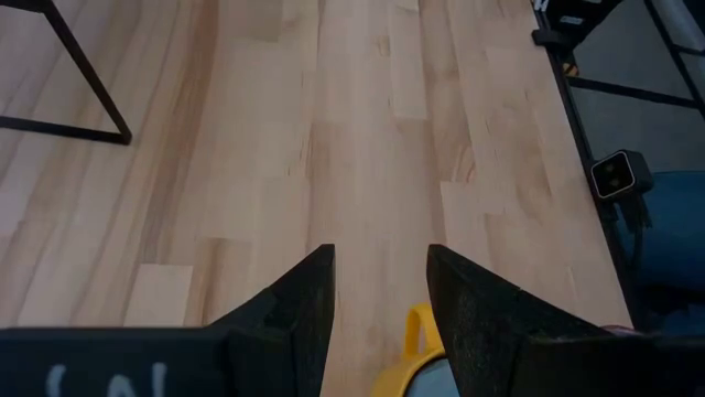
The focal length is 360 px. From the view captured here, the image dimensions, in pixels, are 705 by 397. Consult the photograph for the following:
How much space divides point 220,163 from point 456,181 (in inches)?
9.65

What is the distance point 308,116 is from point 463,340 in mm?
337

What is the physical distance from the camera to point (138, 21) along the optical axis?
1.283ft

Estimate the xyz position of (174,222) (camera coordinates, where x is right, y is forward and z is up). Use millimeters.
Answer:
(-158, 310, -17)

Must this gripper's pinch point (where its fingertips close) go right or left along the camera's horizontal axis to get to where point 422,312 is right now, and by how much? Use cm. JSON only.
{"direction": "right", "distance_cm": 3.6}

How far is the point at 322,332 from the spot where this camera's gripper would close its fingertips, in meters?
0.034

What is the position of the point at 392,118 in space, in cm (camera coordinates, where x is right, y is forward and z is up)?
(4.3, 40.8, 9.6)

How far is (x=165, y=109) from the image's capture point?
35.3cm

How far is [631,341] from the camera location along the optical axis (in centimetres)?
3.9

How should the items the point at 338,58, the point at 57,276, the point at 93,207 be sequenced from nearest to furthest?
the point at 57,276
the point at 93,207
the point at 338,58

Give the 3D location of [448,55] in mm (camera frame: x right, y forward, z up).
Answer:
(125, 473, 196)

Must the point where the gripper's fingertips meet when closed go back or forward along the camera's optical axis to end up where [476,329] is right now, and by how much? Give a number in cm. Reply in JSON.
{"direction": "back", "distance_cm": 3.6}

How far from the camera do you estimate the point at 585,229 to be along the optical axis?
400 mm

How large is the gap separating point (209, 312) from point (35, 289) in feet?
0.423

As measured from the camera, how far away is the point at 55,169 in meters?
0.308

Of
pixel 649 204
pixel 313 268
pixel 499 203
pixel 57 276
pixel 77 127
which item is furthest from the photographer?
pixel 649 204

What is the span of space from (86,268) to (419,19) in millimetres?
479

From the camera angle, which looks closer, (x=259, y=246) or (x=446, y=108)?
(x=259, y=246)

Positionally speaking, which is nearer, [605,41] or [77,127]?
[77,127]

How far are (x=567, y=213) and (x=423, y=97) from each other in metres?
0.214

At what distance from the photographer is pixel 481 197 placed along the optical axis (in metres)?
0.389

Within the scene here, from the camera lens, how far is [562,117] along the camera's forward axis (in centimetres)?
46.9

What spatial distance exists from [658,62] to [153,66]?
2716 mm

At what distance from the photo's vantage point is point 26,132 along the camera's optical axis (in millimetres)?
315

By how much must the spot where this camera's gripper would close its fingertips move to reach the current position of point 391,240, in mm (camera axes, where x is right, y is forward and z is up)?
(25, 236, -18)

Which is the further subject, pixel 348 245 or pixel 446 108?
pixel 446 108

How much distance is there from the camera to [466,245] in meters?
0.361
